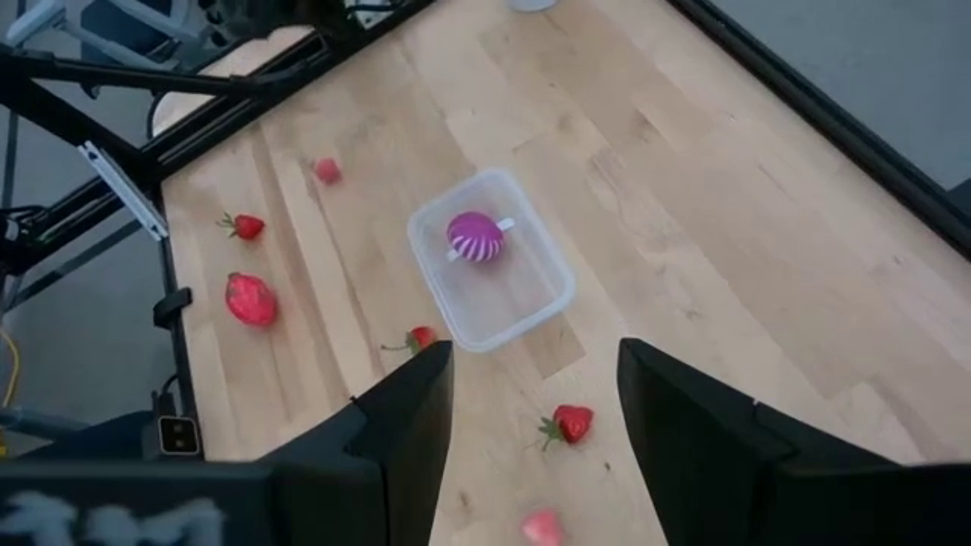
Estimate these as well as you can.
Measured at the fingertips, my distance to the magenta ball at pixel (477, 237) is 38 cm.
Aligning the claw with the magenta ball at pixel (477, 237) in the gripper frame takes 2 cm left and 8 cm down.
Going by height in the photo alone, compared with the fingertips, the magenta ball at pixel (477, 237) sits higher.
